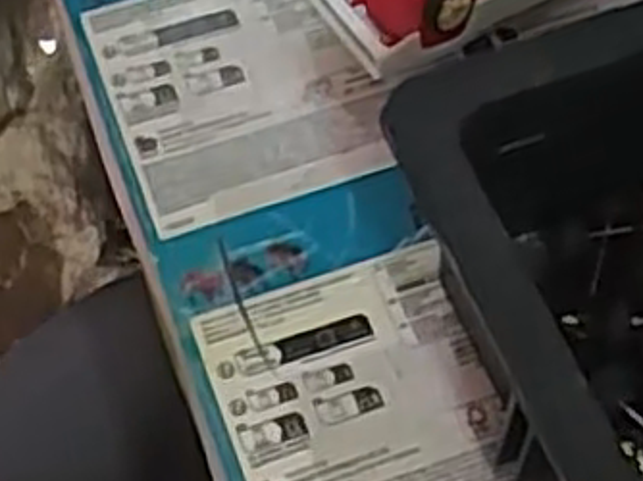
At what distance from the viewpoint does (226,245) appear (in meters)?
0.437

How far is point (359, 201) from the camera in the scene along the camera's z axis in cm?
44.8

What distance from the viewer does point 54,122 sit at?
0.957 meters

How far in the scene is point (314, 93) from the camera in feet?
1.539

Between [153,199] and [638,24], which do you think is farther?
[153,199]

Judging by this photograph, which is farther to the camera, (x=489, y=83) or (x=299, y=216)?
(x=299, y=216)

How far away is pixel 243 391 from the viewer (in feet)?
1.354

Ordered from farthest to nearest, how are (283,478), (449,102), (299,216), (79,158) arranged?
(79,158)
(299,216)
(283,478)
(449,102)

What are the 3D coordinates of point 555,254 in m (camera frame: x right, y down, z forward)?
(0.079, 0.005, 0.421)

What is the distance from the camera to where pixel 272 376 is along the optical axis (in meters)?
0.415

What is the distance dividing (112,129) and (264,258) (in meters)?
0.082

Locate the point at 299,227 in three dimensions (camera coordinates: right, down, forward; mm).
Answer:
(-8, -4, 441)

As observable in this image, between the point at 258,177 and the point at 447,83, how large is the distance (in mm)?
114

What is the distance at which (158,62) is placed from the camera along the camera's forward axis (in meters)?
0.474

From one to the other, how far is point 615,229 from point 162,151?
0.164 m

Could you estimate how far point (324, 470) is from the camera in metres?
0.398

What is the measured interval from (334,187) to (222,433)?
0.329 feet

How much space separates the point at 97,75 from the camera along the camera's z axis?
47.6 cm

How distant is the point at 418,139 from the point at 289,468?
0.387ft

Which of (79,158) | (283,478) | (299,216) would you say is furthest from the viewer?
(79,158)

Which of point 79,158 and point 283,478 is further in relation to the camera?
point 79,158

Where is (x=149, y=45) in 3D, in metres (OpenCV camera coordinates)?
(-0.066, -0.075, 0.479)

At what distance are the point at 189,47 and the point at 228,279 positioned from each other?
0.335 feet
